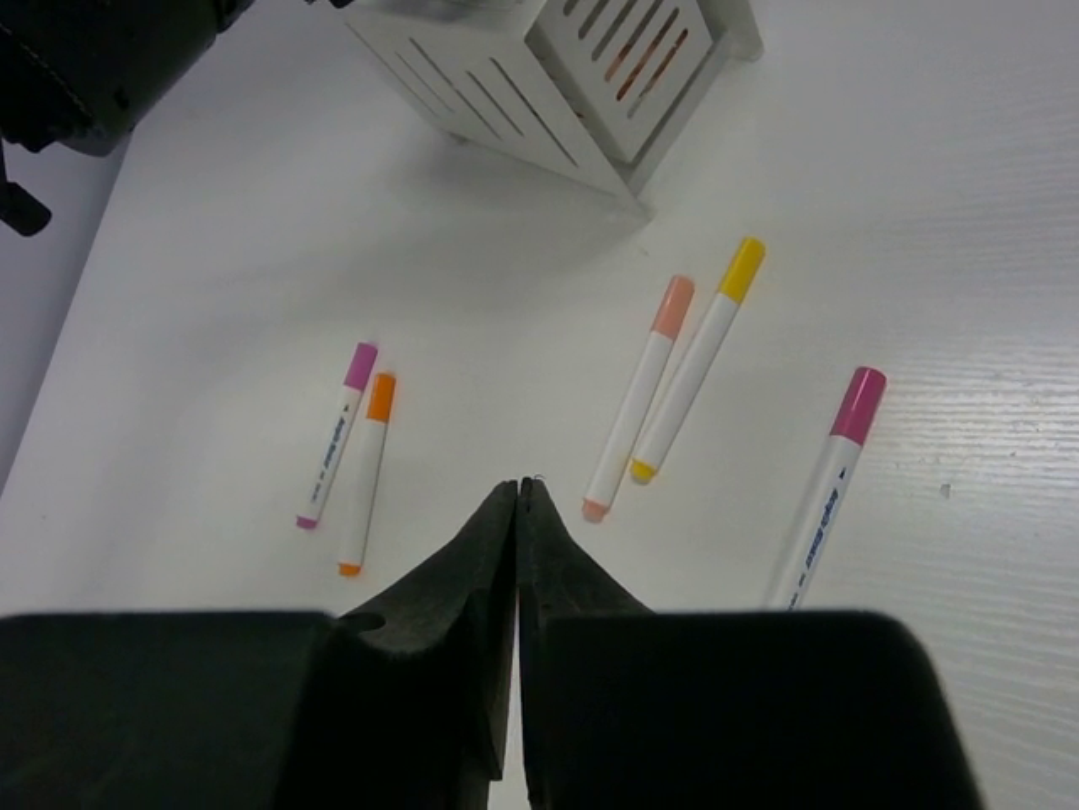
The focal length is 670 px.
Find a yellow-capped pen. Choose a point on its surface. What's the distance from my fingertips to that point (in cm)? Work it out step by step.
Where the fingertips would meet: at (519, 496), depth ≈ 14.9 cm
Yellow-capped pen: at (692, 372), depth ≈ 30.4 cm
Ahead = object depth − fingertip depth = 30.4 − 14.9 = 15.5 cm
Right of the fingertips ≈ 7.3 cm
Down from the fingertips ≈ -3.6 cm
Distance = √(ahead² + right² + down²) = √(15.5² + 7.3² + (-3.6)²) = 17.5 cm
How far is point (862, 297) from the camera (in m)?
0.277
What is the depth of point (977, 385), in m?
0.245
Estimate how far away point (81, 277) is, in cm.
73.9
